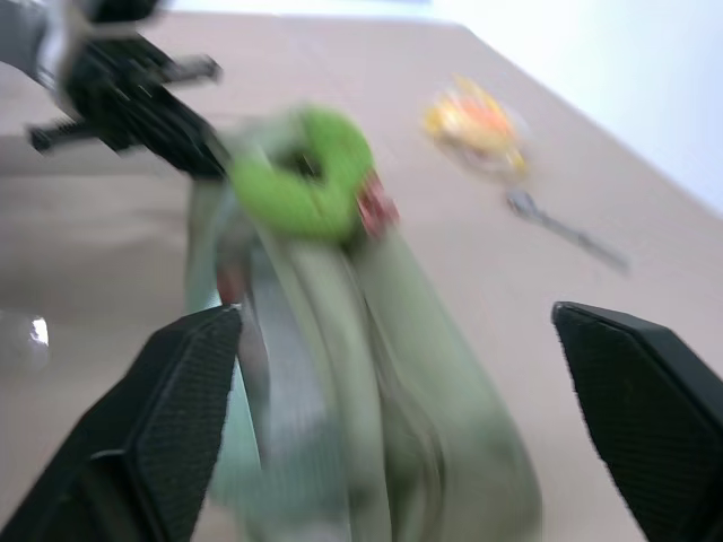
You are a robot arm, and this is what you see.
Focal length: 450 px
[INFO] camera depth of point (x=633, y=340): 7.5 centimeters
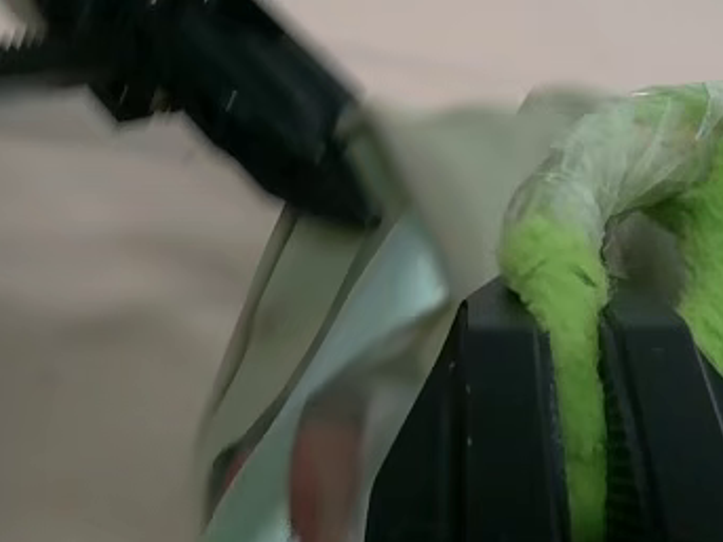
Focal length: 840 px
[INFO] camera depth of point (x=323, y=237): 20.1 centimeters
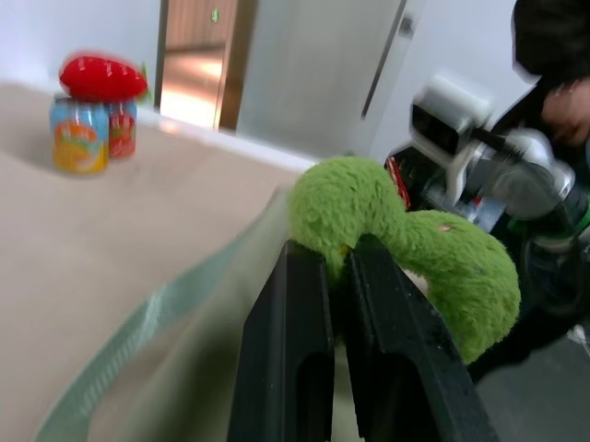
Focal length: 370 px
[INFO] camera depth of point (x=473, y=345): 9.4 centimeters
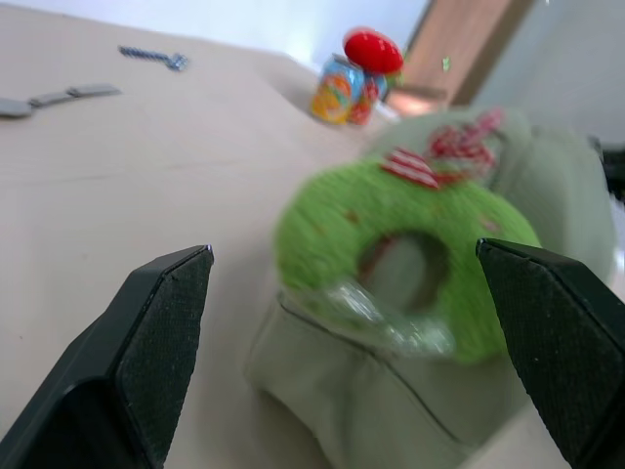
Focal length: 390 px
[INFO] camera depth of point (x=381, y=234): 12.5 centimeters
